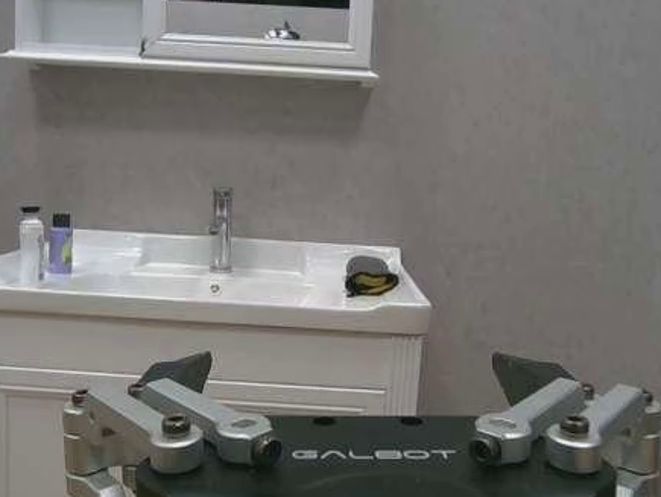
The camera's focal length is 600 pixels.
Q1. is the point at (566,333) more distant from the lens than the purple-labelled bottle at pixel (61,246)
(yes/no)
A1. Yes

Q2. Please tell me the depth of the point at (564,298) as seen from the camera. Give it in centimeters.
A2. About 140.7 centimeters from the camera.

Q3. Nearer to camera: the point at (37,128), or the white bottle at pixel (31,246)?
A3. The white bottle at pixel (31,246) sits closer.

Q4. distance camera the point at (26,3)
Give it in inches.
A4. About 48.1 inches.

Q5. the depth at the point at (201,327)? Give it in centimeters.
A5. Maybe 92.2 centimeters.

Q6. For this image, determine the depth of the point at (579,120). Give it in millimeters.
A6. Approximately 1344 millimeters.

